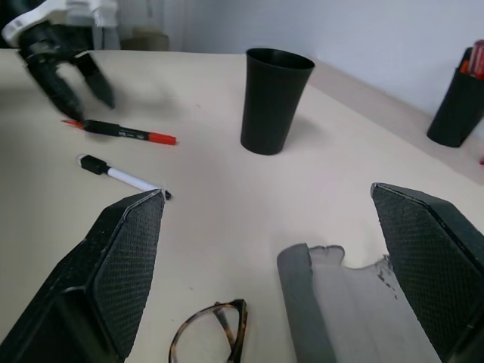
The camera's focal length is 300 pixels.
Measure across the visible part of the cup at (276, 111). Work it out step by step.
Physical size ≈ 13.1 cm
Edges: (274, 154), (280, 50)
Apparent size = √((280 − 274)² + (154 − 50)²) = 104 px
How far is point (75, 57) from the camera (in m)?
0.339
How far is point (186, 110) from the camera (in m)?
0.455
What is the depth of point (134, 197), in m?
0.087
